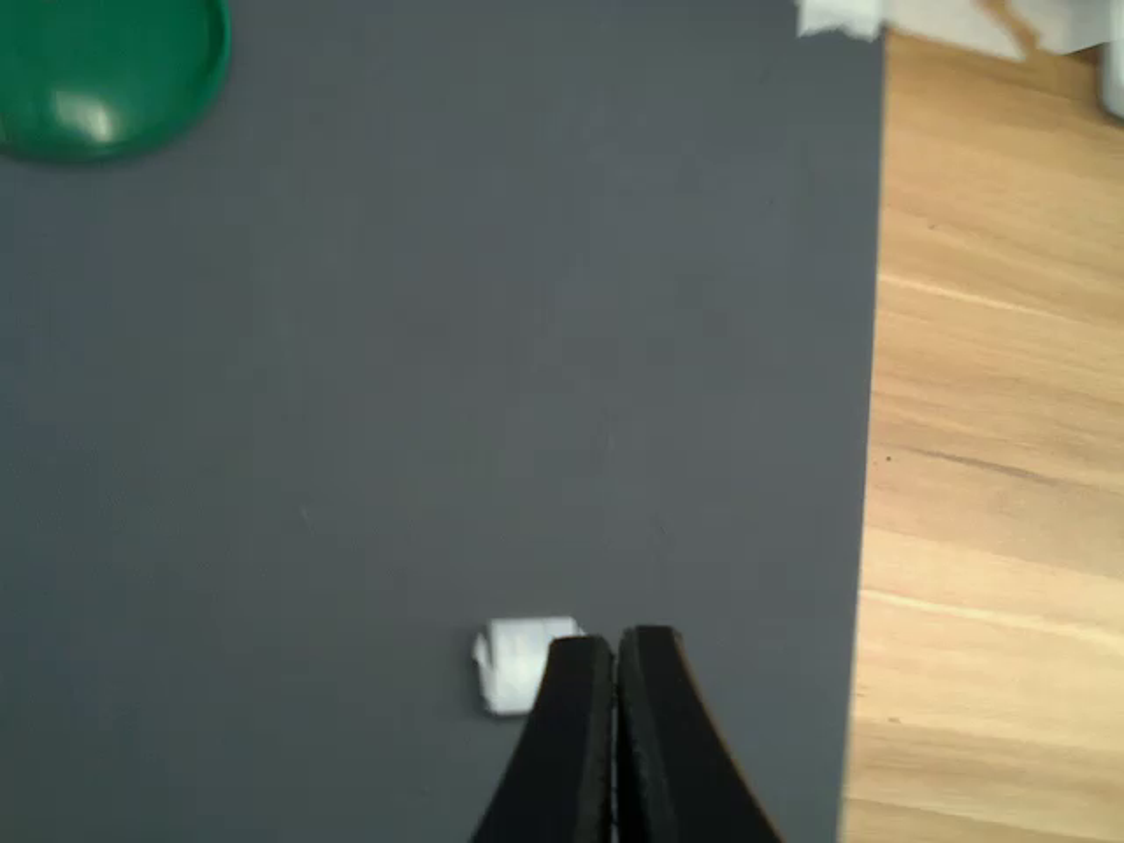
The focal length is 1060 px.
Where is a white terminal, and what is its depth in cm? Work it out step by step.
Location: (520, 662)
Edges: (483, 702), (542, 617)
Apparent size = √((542 - 483)² + (702 - 617)²) = 103 px
Real size ≈ 2.8 cm
Distance from the camera = focal length × real size / apparent size = 1060 × 2.8 / 103 = 28.8 cm
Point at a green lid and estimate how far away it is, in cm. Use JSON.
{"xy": [108, 72], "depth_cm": 31.4}
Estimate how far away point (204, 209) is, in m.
0.31
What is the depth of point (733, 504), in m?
0.33
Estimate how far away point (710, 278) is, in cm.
34.7
